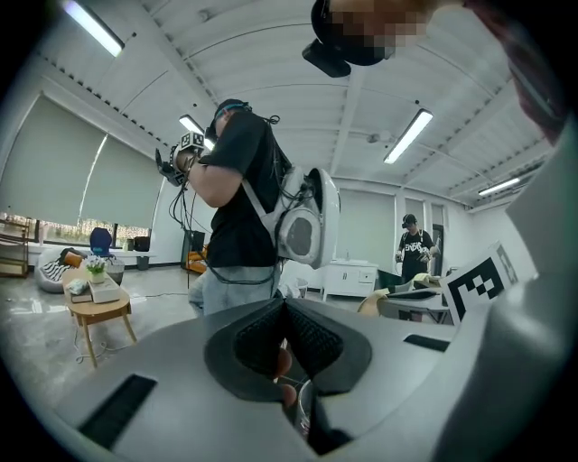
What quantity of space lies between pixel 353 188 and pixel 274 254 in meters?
3.330

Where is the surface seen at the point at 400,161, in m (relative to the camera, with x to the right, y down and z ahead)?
(2.372, -1.444, 2.149)

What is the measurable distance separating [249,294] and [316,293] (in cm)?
271.0

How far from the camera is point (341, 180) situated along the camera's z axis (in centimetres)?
311.4

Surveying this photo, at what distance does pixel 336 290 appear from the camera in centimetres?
239.7

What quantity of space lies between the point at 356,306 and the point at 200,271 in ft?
10.969

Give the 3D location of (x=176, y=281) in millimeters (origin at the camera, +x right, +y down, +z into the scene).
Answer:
(-2163, 1004, 2175)

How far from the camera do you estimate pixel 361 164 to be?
2599 mm

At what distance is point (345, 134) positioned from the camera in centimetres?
170.3

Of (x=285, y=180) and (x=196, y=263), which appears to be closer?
(x=285, y=180)

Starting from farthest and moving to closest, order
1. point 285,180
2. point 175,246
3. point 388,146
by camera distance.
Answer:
point 175,246, point 388,146, point 285,180

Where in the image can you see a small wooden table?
(95, 311)

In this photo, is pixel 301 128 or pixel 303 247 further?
pixel 301 128

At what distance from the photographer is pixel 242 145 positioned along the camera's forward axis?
32.0 centimetres

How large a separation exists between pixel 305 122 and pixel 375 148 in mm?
1367

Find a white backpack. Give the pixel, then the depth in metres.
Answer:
(300, 233), 0.428 metres

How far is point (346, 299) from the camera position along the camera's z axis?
97.20 inches

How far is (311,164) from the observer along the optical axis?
117.46 inches

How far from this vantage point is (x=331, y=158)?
8.525 feet
